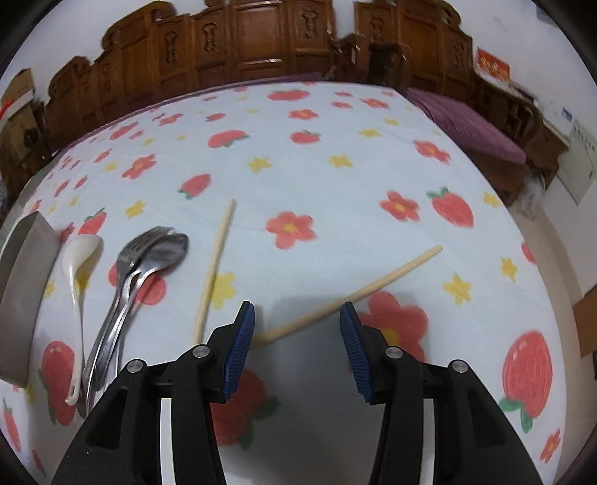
**From this vantage point, how far off is point (225, 101) in centimetres? Return JSON.**
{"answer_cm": 36}

**From this vantage point, how far off is point (443, 285) in centimetres? Return JSON.**
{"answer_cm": 13}

**From this vantage point, how far off is point (379, 237) in centimetres? Return JSON.**
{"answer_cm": 16}

**From this vantage point, how far off is point (201, 83) in centimetres? Return JSON.**
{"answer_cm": 83}

**From this vantage point, how far off is point (417, 178) in centimetres? Return JSON.**
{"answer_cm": 20}

